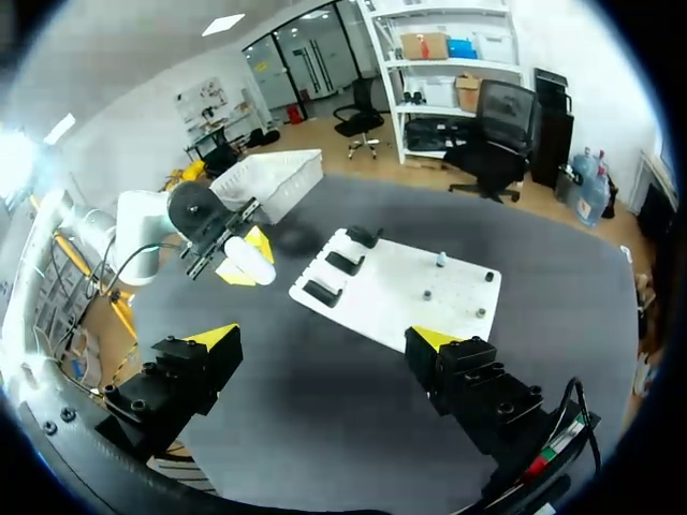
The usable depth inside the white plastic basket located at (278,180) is 3.1 inches.
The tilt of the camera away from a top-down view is 44 deg.
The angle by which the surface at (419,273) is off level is 0 deg.
